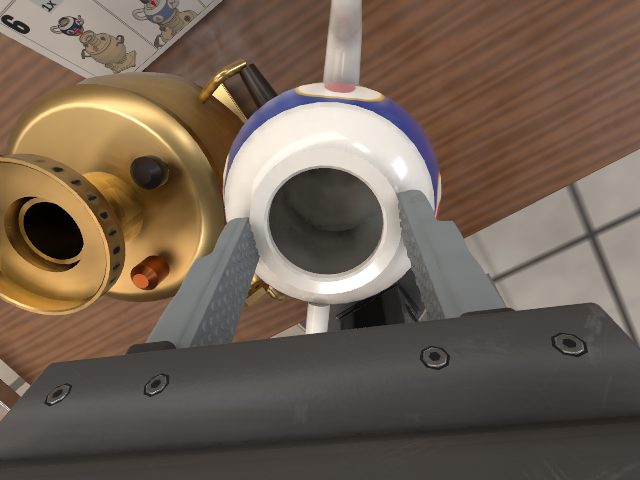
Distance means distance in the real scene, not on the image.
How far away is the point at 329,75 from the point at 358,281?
0.328ft

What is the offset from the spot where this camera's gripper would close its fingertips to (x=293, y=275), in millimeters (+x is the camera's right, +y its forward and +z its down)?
(-15, 6, 23)

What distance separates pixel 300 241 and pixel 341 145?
10.3cm

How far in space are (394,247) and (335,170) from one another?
0.095 metres

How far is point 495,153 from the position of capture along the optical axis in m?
0.464

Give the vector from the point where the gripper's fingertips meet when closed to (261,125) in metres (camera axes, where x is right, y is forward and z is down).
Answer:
(-0.028, 0.000, -0.044)

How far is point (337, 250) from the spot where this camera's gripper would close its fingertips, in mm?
82

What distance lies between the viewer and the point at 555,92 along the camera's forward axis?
0.432m

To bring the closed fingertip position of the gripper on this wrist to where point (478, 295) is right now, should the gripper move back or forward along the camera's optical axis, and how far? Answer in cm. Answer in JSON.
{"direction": "back", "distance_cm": 6.9}

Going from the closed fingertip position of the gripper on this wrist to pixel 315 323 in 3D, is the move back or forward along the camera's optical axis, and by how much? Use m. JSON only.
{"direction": "forward", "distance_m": 0.029}

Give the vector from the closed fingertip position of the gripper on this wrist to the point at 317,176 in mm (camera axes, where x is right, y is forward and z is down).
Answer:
(-4, 77, -35)

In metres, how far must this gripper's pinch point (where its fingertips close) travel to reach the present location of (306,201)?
0.087

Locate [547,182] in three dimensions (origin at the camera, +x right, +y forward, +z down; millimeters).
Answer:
(313, 473, -79)

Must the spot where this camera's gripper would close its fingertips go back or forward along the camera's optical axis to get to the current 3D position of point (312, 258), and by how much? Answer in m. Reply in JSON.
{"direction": "forward", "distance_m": 0.077}

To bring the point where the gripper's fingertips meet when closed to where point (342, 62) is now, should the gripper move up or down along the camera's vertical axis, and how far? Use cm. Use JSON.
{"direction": "up", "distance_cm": 7.6}

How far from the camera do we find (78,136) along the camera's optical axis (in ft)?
0.807

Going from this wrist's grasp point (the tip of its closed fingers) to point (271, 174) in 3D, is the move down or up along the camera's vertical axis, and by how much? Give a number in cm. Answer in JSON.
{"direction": "up", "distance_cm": 2.0}

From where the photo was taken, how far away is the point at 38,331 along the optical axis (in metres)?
0.636

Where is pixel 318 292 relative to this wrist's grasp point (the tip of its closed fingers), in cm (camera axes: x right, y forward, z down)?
(-0.3, 0.8, 3.2)

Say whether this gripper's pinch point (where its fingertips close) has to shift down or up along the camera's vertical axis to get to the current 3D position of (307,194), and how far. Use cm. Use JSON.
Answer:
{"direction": "up", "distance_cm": 2.4}
